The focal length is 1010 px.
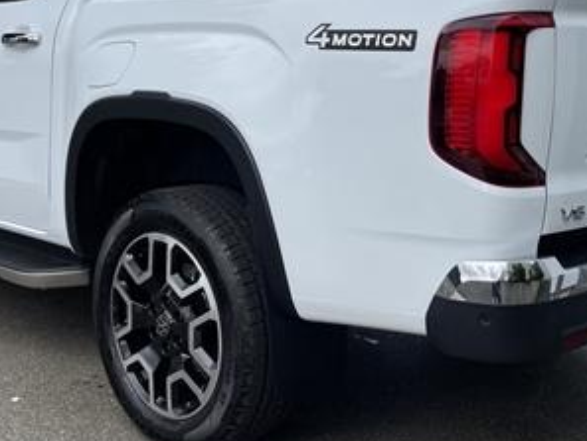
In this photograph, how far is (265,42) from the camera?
2.90 m

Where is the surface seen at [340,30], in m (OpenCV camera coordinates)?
(0.13, -0.51, 2.68)

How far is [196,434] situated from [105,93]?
3.83ft

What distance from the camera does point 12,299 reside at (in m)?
5.22

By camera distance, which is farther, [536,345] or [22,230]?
[22,230]

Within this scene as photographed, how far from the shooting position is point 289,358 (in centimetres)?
308

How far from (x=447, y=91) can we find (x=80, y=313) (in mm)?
3017

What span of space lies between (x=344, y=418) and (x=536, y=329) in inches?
53.7

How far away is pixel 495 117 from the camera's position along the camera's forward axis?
2.46 m

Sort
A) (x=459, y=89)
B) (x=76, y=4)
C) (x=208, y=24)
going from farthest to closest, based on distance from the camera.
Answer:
(x=76, y=4), (x=208, y=24), (x=459, y=89)

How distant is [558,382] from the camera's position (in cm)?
414

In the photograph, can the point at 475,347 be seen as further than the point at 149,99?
No

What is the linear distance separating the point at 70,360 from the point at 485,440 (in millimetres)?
1783

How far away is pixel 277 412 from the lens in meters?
3.17

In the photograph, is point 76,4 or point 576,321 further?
point 76,4

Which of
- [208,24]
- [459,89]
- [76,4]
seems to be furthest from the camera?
[76,4]

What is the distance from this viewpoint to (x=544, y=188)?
255 centimetres

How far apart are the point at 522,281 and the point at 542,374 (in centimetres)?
184

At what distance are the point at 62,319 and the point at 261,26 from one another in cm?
248

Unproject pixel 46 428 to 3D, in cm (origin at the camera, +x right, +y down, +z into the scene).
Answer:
(-87, 73, 364)

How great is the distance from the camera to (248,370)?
10.1 ft

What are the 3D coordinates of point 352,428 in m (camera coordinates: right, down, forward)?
(0.21, 0.74, 3.66)

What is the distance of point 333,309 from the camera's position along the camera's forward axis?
2840mm
